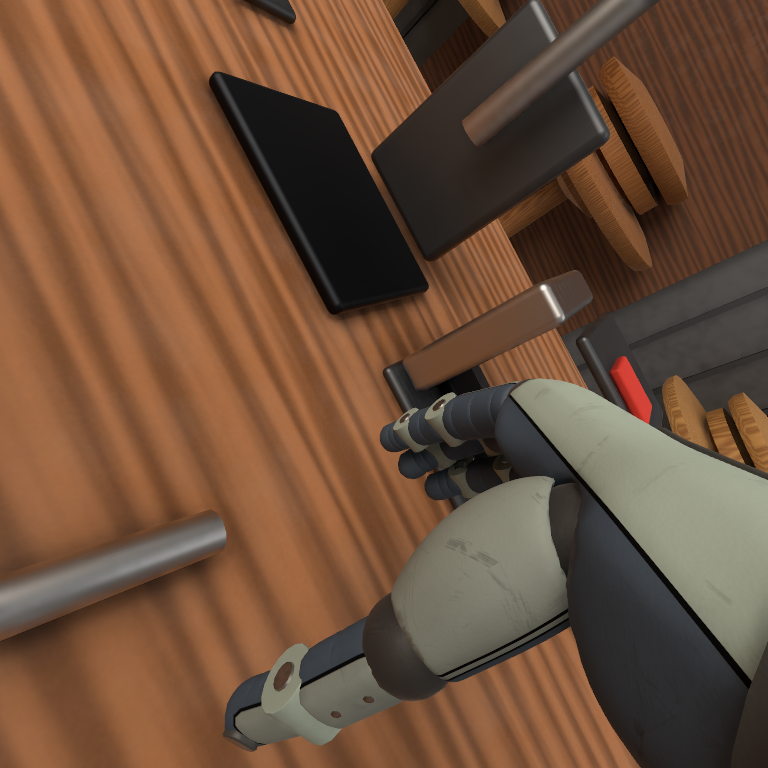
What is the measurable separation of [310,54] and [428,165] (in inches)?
6.26

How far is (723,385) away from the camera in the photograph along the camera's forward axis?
2302mm

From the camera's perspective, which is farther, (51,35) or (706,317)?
(706,317)

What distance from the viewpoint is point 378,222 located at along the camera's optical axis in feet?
1.111

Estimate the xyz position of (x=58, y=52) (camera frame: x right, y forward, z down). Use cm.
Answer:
(-14.6, 20.7, -14.9)

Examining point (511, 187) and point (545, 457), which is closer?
point (545, 457)

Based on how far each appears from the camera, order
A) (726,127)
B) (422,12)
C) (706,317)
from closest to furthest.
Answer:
(726,127) < (706,317) < (422,12)

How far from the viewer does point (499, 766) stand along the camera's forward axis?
0.768 ft

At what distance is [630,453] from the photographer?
0.242 feet

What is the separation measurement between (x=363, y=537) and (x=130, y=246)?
0.168 metres

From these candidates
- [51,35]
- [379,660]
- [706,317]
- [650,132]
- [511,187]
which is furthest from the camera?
[706,317]

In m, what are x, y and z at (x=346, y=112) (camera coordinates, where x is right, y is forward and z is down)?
(-0.032, 0.399, -0.235)

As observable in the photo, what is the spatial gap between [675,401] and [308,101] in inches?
78.89

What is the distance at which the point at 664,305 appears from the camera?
7.683 ft

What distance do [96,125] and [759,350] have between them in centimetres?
275.1

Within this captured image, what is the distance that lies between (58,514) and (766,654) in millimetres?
168

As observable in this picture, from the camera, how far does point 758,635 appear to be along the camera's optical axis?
1.86 inches

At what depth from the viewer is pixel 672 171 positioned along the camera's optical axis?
1769mm

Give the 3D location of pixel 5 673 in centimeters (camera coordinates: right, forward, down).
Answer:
(-9.9, 12.1, 7.5)

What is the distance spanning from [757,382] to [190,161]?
275.0 cm

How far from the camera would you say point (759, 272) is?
2.112 meters

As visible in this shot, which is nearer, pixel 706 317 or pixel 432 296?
pixel 432 296

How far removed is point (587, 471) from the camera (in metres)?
0.077
